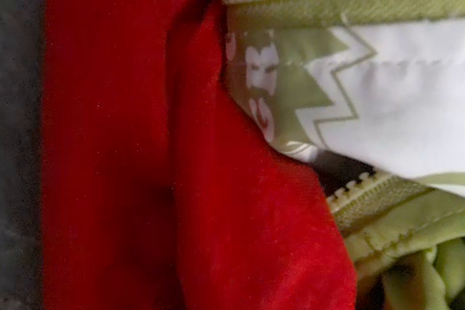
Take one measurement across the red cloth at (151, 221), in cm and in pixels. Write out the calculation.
Actual span ~ 6.0 cm
Opposite edges: (43, 225), (329, 215)
Apparent span = sqrt((329 - 43)**2 + (225 - 215)**2) = 286 px
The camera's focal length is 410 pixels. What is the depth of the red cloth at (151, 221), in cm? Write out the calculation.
Distance from the camera = focal length * actual span / apparent span = 410 * 6.0 / 286 = 8.6 cm
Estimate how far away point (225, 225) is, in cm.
8.7
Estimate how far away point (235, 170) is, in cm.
9.1
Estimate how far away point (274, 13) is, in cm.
7.9
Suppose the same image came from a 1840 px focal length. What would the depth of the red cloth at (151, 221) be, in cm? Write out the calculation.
Distance from the camera = focal length * actual span / apparent span = 1840 * 6.0 / 286 = 38.6 cm
